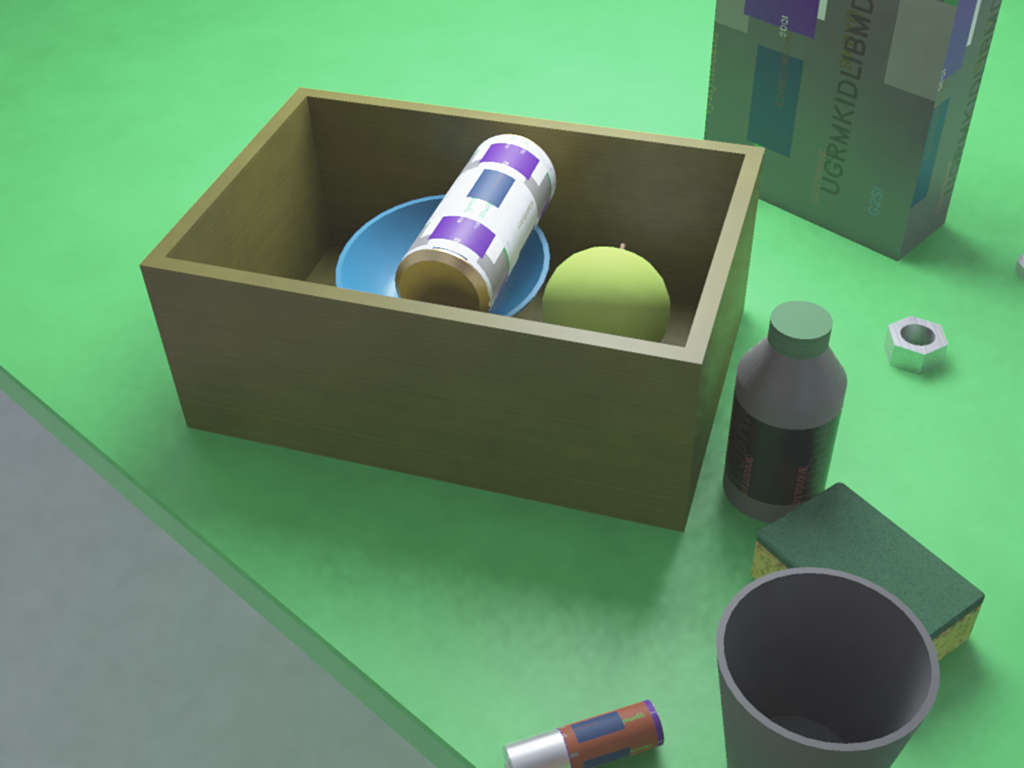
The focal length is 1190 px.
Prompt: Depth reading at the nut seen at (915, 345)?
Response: 71.8 cm

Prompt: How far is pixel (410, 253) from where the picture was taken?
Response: 61.4 cm

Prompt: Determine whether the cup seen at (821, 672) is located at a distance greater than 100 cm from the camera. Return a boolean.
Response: false

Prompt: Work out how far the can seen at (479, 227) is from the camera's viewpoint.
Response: 62.6 cm

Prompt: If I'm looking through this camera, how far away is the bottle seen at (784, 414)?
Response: 58.6 cm

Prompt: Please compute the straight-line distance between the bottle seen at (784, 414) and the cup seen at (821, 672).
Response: 12.7 cm

